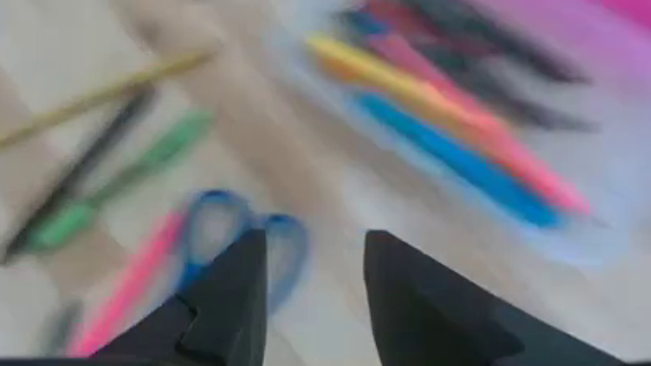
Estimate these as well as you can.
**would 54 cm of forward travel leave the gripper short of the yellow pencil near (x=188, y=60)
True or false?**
false

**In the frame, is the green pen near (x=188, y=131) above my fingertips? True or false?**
true

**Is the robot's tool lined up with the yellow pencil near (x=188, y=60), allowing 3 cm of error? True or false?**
false

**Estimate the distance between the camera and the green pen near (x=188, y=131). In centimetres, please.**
about 32.8 cm

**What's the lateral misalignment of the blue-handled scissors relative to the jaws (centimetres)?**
left 3.9 cm

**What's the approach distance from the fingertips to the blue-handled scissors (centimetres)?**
about 18.8 cm

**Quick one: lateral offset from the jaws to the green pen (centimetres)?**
left 6.0 cm

